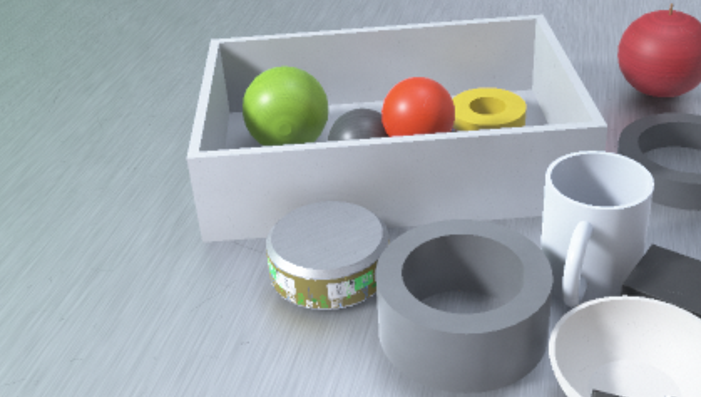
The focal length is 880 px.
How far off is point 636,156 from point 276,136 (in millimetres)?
286

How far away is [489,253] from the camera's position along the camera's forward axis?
0.581 metres

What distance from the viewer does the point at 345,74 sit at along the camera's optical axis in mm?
808

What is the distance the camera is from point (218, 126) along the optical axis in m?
0.742

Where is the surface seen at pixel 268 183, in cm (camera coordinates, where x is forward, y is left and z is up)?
(64.1, 6.0, 1.1)

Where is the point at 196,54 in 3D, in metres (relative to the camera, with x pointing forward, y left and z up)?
(0.941, 0.165, 0.154)

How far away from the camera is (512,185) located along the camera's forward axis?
652 millimetres

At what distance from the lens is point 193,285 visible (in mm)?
629

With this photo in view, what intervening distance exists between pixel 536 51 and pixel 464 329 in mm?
369

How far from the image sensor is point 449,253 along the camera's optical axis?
0.589 m

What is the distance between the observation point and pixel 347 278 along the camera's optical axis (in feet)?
1.907

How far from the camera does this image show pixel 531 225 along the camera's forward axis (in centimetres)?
66.1
